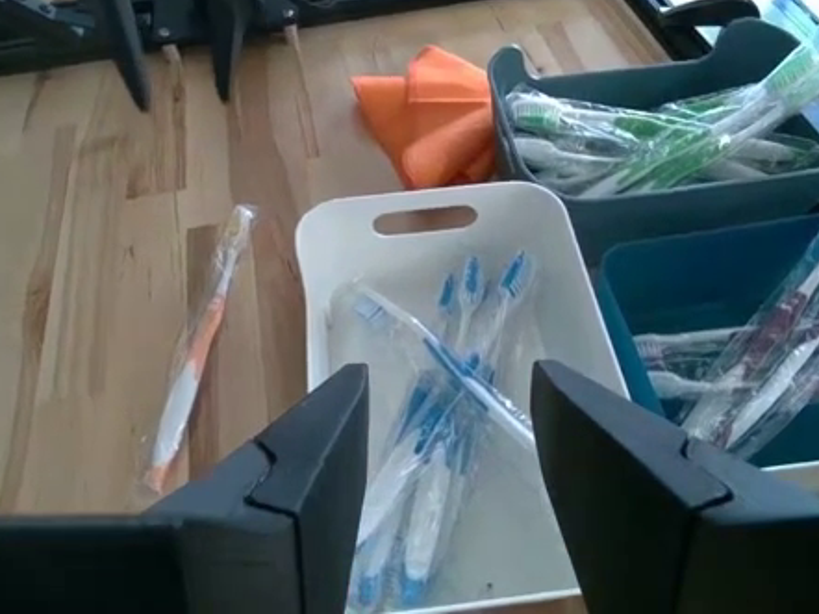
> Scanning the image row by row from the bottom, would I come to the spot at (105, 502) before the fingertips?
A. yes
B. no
A
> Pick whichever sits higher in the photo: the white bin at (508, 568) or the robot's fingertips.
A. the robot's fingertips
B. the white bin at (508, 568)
A
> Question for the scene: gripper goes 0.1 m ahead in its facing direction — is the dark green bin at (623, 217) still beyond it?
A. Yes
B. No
A
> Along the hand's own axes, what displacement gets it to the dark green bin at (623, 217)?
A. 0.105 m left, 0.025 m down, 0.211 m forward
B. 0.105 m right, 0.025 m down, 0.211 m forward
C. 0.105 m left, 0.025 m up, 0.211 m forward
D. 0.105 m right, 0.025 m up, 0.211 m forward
B
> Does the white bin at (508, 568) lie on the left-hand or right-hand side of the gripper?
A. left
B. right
B
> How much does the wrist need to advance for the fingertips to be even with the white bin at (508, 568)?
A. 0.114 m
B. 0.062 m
A
